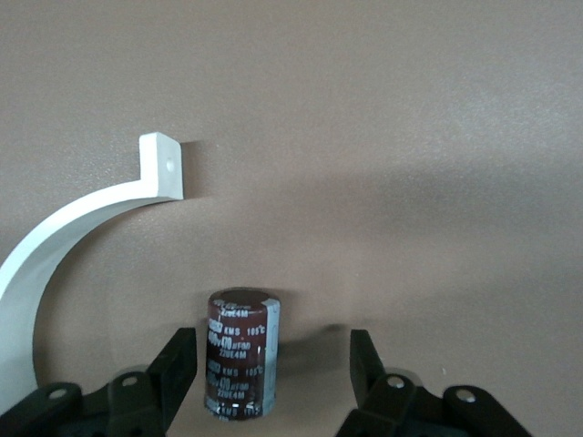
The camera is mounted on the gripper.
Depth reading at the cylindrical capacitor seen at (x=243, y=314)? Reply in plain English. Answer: The cylindrical capacitor seen at (x=243, y=314) sits 13.6 cm from the camera.
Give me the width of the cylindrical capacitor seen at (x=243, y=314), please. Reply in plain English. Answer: Width-wise, the cylindrical capacitor seen at (x=243, y=314) comes in at 2.8 cm.
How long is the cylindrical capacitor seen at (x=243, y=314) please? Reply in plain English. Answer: Measured end to end, the cylindrical capacitor seen at (x=243, y=314) is approximately 5.2 cm.
